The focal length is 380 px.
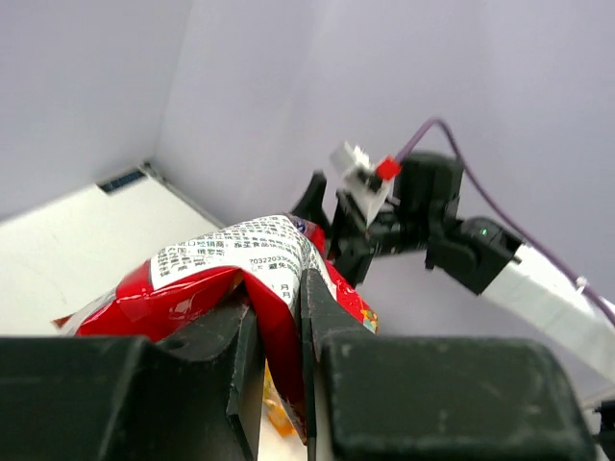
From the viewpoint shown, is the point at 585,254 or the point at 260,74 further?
the point at 260,74

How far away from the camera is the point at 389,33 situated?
55.6 cm

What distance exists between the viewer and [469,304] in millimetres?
724

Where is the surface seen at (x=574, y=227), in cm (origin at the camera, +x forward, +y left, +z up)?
(57.2, -42.0, 1.1)

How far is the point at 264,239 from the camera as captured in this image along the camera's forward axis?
0.13 metres

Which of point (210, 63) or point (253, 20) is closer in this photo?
point (253, 20)

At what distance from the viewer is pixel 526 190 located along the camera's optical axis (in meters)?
0.58

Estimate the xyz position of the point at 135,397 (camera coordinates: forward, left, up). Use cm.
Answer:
(3.8, 1.7, -1.7)

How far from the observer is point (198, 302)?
9.8 centimetres

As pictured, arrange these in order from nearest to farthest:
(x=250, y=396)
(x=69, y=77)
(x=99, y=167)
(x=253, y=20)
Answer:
(x=250, y=396)
(x=69, y=77)
(x=253, y=20)
(x=99, y=167)

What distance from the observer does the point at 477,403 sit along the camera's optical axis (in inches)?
1.21

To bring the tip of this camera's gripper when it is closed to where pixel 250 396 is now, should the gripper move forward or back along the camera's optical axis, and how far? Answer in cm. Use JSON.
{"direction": "back", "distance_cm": 5.9}

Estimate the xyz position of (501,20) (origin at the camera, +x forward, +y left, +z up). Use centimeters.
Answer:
(48.8, -26.3, 28.0)

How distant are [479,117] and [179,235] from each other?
1.900 feet

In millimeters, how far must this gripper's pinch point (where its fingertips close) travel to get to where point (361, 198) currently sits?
253

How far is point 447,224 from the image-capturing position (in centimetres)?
42.0

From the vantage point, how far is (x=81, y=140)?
66.1 cm

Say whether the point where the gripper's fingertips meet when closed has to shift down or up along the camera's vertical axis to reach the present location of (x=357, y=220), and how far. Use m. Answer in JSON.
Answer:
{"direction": "up", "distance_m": 0.031}

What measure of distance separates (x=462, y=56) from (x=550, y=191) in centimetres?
24.1

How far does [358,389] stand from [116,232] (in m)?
0.76

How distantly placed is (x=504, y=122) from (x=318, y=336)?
57.9 cm

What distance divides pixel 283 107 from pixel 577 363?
2.315ft

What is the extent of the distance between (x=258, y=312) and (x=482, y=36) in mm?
559

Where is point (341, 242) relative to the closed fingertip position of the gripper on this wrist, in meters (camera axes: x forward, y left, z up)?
(0.279, -0.052, 0.007)

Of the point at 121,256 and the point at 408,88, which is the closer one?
the point at 408,88

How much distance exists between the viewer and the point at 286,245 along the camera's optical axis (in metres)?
0.13

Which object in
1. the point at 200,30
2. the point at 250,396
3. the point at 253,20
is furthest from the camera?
the point at 200,30
